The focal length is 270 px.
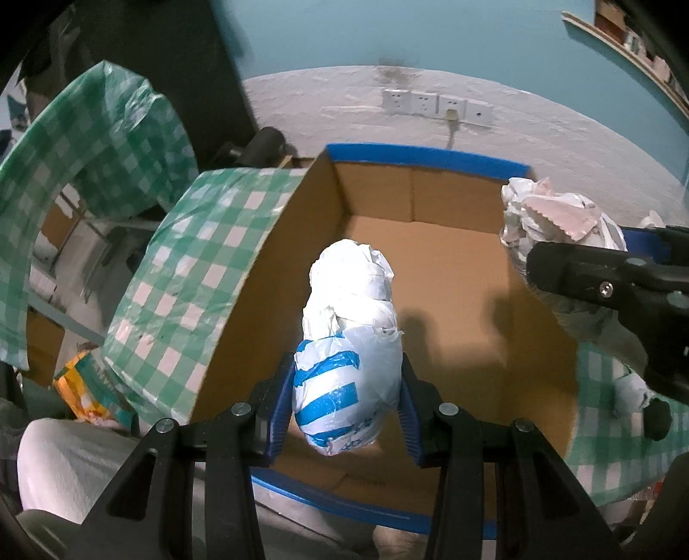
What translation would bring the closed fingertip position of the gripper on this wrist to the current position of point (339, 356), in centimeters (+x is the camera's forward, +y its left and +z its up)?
(-3.7, 0.1, 1.1)

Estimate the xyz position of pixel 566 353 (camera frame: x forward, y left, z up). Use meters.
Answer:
(0.121, -0.145, -0.041)

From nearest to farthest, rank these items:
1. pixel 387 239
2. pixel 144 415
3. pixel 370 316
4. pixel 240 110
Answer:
pixel 370 316 → pixel 387 239 → pixel 144 415 → pixel 240 110

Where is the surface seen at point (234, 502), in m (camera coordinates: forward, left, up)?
(0.040, 0.024, -0.047)

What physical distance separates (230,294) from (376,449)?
10.18 inches

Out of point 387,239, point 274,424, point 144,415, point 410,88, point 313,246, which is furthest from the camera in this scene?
point 410,88

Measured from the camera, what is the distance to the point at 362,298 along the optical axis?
0.367ft

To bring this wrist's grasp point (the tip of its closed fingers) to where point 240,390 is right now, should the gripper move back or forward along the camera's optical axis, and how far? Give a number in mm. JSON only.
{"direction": "forward", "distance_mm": 55}

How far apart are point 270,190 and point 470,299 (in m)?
0.34

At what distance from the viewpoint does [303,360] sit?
0.325ft

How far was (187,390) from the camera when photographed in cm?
26.4

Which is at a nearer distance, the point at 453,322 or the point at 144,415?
the point at 453,322

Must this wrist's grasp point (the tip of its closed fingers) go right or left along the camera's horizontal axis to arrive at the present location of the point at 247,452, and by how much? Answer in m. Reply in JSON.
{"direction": "left", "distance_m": 0.028}

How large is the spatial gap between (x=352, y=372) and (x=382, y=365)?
13 mm

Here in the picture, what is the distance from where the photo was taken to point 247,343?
193 millimetres

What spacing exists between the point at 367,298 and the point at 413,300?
181 mm

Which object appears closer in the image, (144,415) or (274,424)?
(274,424)

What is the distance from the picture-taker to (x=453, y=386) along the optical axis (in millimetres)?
228

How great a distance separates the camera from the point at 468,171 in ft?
0.77

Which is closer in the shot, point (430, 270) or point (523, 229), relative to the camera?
point (523, 229)

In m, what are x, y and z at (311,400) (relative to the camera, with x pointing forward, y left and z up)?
(0.089, 0.011, -0.040)

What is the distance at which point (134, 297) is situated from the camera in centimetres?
33.0

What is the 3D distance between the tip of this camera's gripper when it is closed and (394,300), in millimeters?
164

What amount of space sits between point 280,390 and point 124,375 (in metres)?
0.35

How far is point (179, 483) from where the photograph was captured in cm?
4.7

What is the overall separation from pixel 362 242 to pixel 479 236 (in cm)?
15.3

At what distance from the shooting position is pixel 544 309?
0.17m
